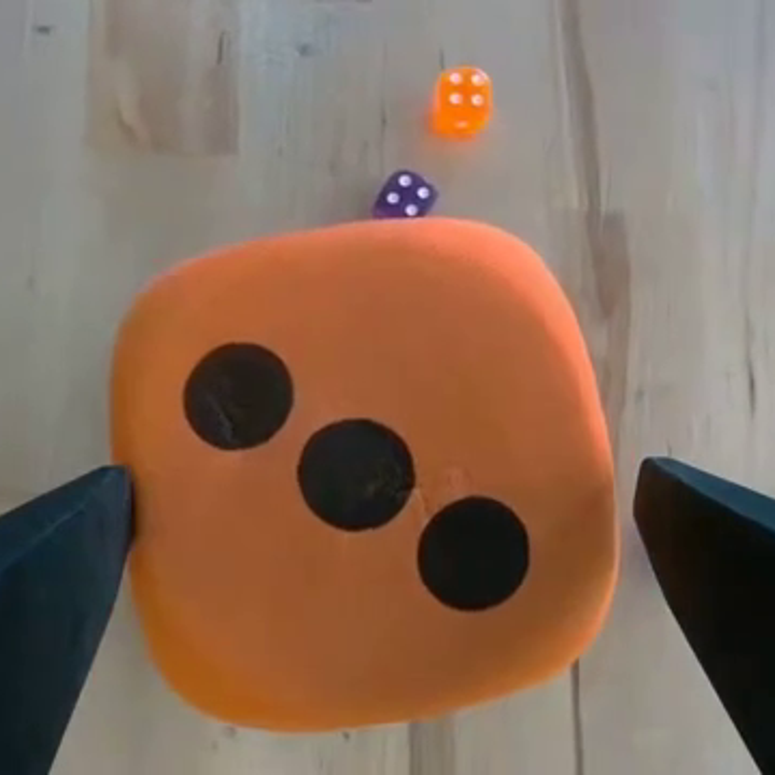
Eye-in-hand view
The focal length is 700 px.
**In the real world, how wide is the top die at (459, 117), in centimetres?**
1.6 centimetres

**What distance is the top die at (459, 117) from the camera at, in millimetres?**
192 millimetres

